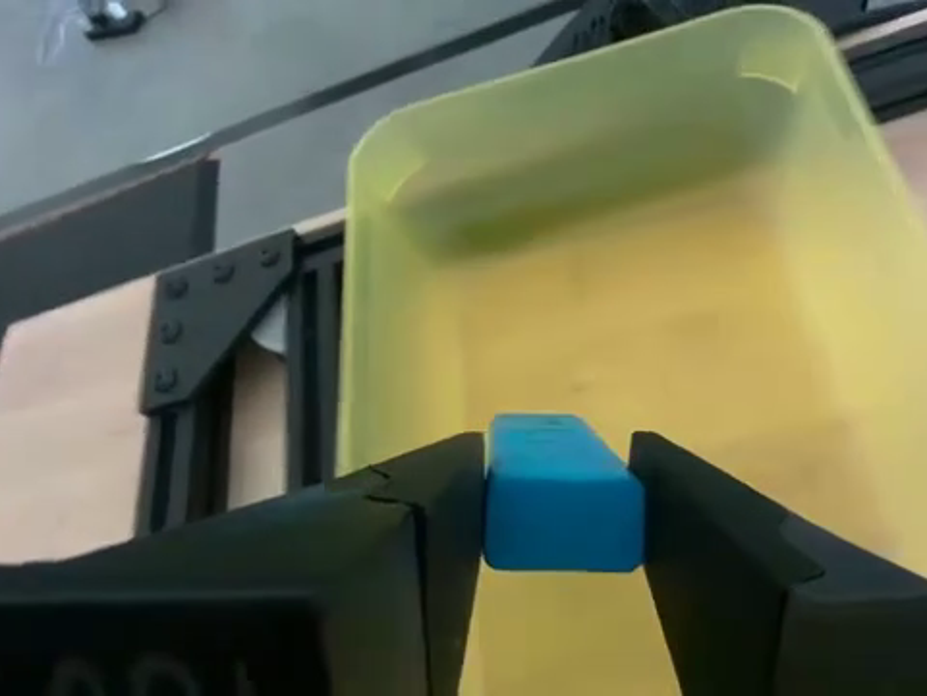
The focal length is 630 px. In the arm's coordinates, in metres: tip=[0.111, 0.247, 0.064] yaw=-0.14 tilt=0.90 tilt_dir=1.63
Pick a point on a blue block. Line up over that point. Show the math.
Blue block: at (564, 493)
Spot straight below the gripper: (558, 463)
Gap right in the picture ≈ 0.004 m
Gap up in the picture ≈ -0.011 m
Picture right, in the arm's axes = (cos(yaw), sin(yaw)) = (cos(-0.14), sin(-0.14)) = (0.990, -0.140)
Picture up, in the arm's axes = (-sin(yaw), cos(yaw)) = (0.140, 0.990)
Move = gap right × picture right + gap up × picture up = 0.004 × (0.990, -0.140) + (-0.011) × (0.140, 0.990) = (0.002, -0.011) m
Target = tip + move = (0.111, 0.247) + (0.002, -0.011) = (0.113, 0.236) m
Distance to move = √(0.002² + (-0.011)²) = 0.011 m
Already lined up (within 0.02 m)? 0.011 < 0.02, so yes
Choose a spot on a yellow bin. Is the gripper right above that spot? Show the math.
Yellow bin: at (642, 260)
Spot straight below the gripper: (558, 463)
Gap right in the picture ≈ 0.021 m
Gap up in the picture ≈ 0.099 m
Picture right, in the arm's axes = (cos(yaw), sin(yaw)) = (cos(-0.14), sin(-0.14)) = (0.990, -0.140)
Picture up, in the arm's axes = (-sin(yaw), cos(yaw)) = (0.140, 0.990)
Move = gap right × picture right + gap up × picture up = 0.021 × (0.990, -0.140) + 0.099 × (0.140, 0.990) = (0.035, 0.095) m
Target = tip + move = (0.111, 0.247) + (0.035, 0.095) = (0.146, 0.342) m
Distance to move = √(0.035² + 0.095²) = 0.101 m
Lined up (within 0.02 m)? 0.101 ≥ 0.02, so no
